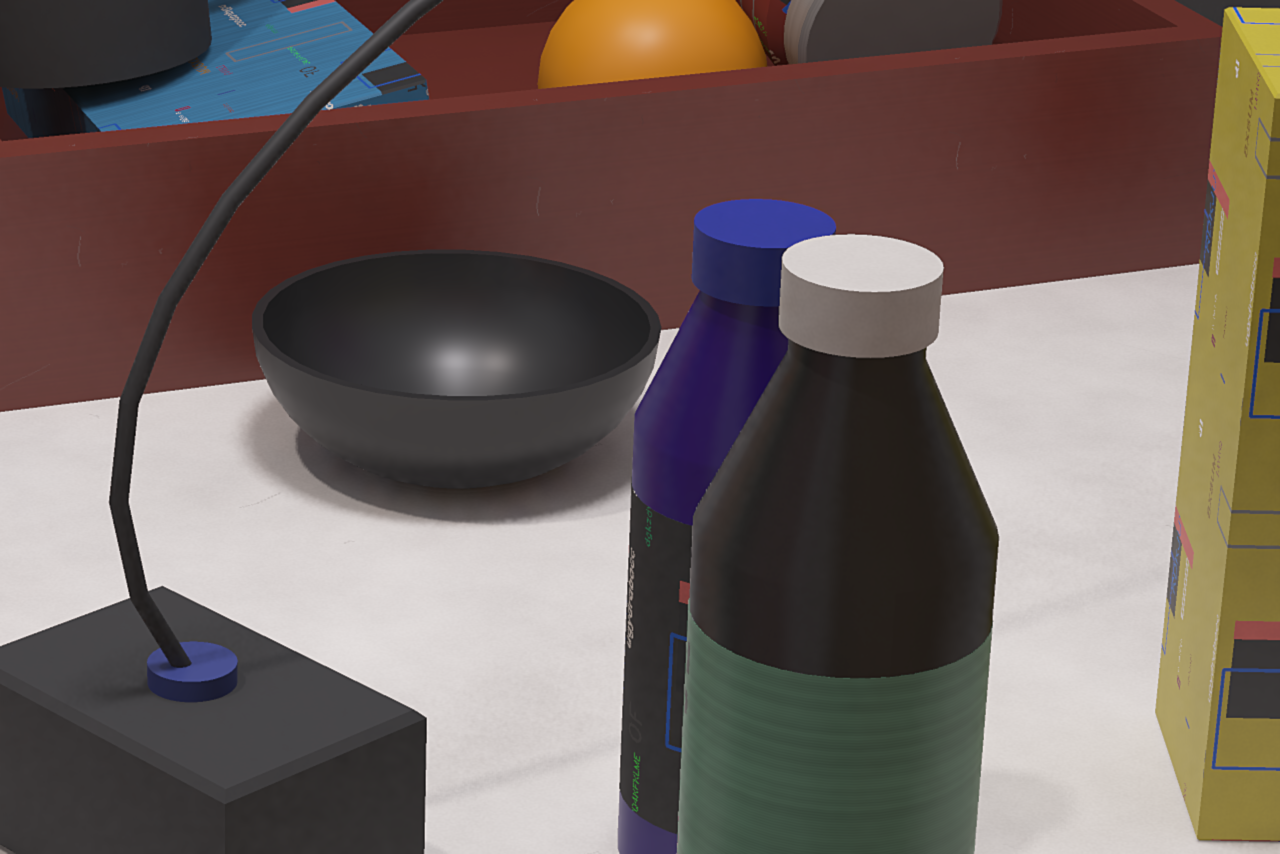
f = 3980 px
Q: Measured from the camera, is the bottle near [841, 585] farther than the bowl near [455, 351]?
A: no
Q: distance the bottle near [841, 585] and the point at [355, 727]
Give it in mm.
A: ~155 mm
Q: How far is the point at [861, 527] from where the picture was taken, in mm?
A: ~736 mm
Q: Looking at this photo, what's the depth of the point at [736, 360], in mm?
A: ~836 mm
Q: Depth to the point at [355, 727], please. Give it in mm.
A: ~850 mm
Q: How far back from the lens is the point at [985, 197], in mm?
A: ~1217 mm
